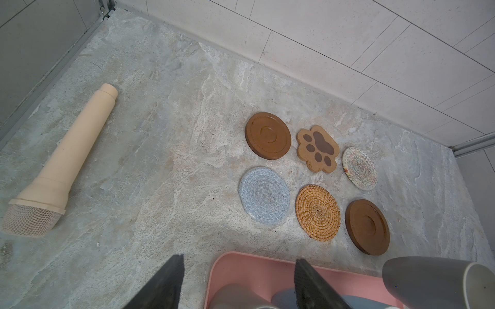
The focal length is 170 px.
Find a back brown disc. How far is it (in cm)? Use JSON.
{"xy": [267, 131], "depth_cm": 39.5}
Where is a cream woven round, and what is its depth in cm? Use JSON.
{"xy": [317, 208], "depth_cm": 36.4}
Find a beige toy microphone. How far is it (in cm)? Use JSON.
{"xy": [36, 208], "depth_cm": 20.4}
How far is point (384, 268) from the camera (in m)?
0.295
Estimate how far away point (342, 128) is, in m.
0.488
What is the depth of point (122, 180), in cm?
28.2
